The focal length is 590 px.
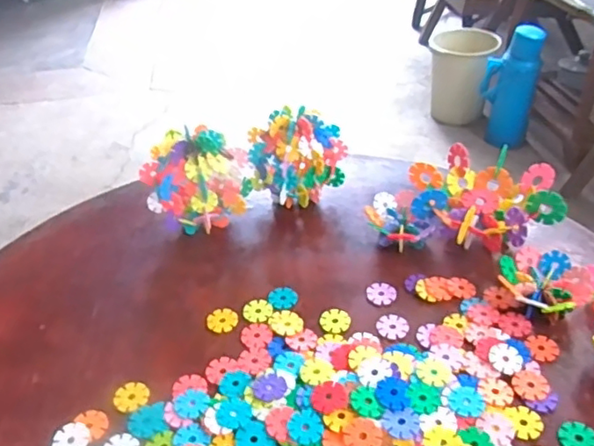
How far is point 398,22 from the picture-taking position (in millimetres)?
2484

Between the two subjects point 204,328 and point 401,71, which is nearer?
point 204,328

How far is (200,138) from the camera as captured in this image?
67.1 cm

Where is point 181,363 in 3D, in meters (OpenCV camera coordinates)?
(-0.112, 0.137, 0.574)

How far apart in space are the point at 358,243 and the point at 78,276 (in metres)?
0.327

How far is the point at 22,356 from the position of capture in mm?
592

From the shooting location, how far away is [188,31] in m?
2.424

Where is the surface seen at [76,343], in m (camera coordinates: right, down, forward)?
(-0.225, 0.123, 0.601)

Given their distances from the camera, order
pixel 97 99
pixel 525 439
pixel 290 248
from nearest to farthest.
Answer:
pixel 525 439
pixel 290 248
pixel 97 99

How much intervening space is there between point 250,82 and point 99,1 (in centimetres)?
108.0

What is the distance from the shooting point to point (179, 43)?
2.334 metres

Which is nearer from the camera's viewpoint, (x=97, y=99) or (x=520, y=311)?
(x=520, y=311)

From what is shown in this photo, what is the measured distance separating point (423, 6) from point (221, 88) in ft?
2.942

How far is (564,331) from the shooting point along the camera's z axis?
1.924ft

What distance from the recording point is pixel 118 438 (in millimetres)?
509

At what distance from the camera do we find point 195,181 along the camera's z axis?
0.663m

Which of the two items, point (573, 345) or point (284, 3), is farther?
point (284, 3)

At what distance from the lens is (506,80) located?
1.631 metres

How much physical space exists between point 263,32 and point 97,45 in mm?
662

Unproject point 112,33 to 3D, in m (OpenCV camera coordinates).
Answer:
(-0.749, -0.766, 2.414)

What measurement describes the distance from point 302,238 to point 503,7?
56.19 inches

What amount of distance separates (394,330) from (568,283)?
0.186 m

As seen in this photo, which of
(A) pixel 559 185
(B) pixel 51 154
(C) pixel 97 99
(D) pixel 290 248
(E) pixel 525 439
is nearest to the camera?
(E) pixel 525 439
